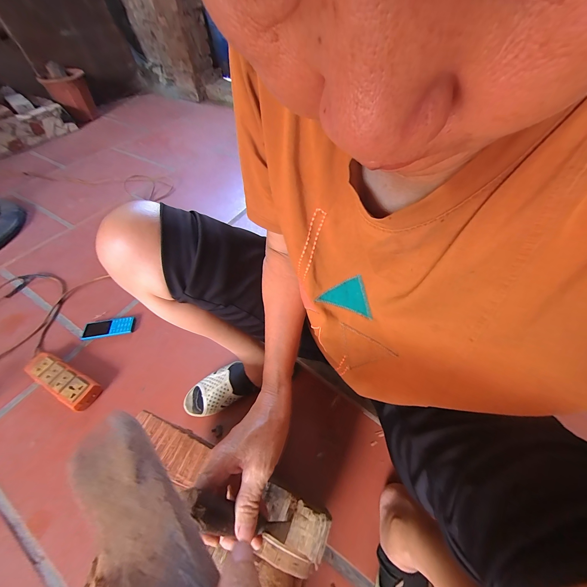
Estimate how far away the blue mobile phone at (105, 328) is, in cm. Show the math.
Opposite edges: (82, 332), (135, 323)
Physical size across the line of sight ~ 14.6 cm
Size in the image = sqrt((135 - 82)**2 + (332 - 323)**2) = 54 px
Focal length ~ 260 px
Distance = focal length * physical size / size in the image = 260 * 14.6 / 54 = 70.3 cm
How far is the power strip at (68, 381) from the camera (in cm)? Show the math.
Opposite edges: (31, 359), (93, 402)
Physical size across the line of sight ~ 17.7 cm
Size in the image = sqrt((93 - 31)**2 + (402 - 359)**2) = 75 px
Distance = focal length * physical size / size in the image = 260 * 17.7 / 75 = 61.4 cm
